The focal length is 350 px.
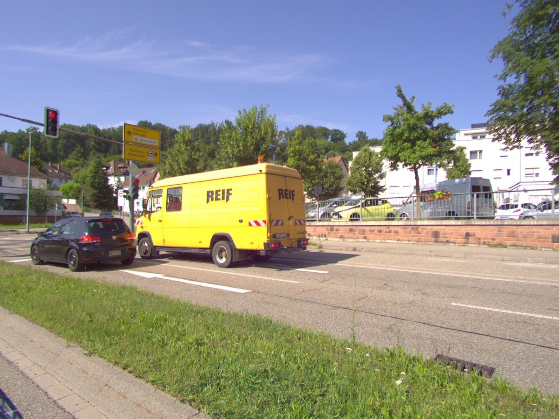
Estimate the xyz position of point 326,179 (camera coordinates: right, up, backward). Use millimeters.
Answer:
(6839, 4310, -51937)

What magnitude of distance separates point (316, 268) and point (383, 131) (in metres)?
9.29

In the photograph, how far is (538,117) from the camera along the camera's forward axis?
83.1ft

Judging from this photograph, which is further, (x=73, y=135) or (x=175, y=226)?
(x=73, y=135)

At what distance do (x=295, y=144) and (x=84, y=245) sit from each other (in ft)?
65.1

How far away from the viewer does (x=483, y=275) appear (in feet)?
27.4

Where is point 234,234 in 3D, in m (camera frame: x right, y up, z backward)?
(-1.21, -0.66, -9.37)

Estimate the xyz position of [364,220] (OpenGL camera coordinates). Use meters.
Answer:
(4.44, -0.57, -18.53)

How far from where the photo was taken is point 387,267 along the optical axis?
9.65m

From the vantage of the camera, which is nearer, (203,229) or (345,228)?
(203,229)

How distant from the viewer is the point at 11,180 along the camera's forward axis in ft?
167

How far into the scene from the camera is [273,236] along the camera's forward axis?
8859 mm

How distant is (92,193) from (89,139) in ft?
225

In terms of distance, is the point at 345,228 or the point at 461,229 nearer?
the point at 461,229

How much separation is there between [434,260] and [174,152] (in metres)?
26.0

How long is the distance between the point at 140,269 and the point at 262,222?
380cm

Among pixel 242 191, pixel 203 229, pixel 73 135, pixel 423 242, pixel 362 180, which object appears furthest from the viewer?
pixel 362 180

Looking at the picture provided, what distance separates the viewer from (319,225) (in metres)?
17.5

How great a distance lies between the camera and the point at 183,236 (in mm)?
10549

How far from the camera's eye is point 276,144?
2302 centimetres

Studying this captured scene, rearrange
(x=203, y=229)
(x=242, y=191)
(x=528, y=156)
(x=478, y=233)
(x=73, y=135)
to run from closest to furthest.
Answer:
(x=242, y=191)
(x=203, y=229)
(x=478, y=233)
(x=73, y=135)
(x=528, y=156)

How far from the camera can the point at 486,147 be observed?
5027 cm

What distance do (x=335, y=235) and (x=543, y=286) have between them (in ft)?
33.1
